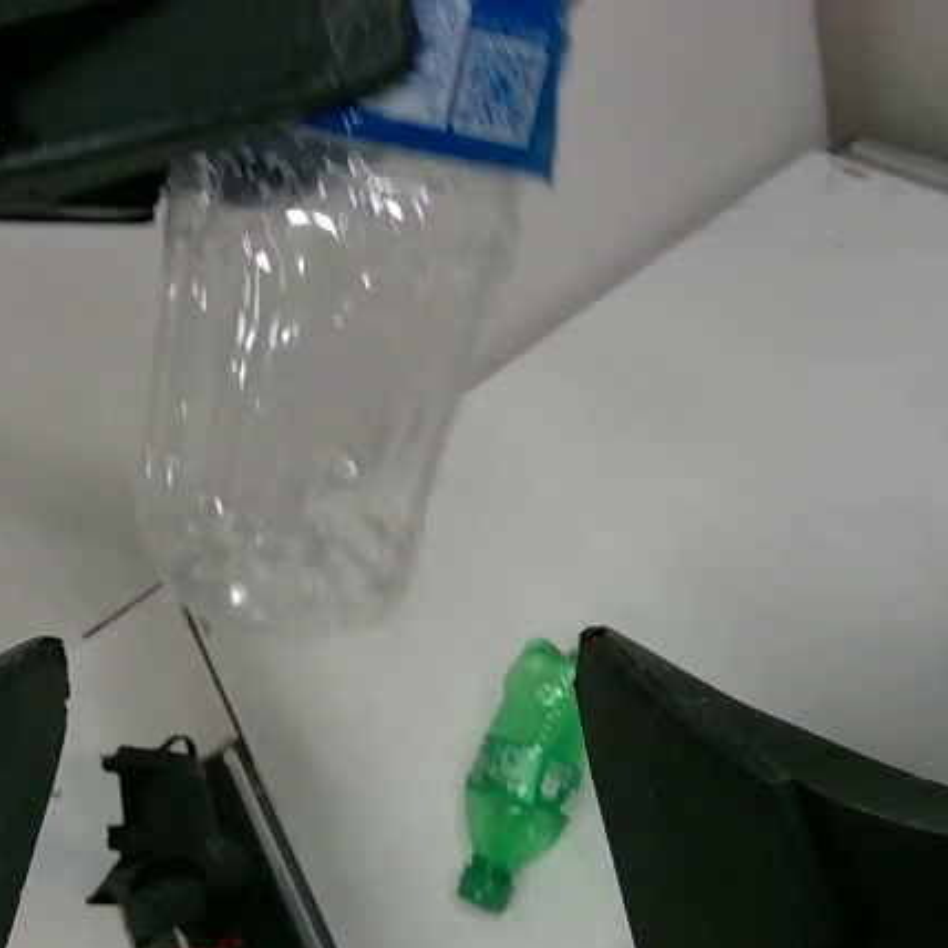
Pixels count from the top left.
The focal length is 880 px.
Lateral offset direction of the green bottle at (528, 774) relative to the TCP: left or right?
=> right
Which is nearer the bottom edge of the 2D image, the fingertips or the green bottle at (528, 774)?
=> The green bottle at (528, 774)
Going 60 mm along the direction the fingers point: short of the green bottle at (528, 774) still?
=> Yes
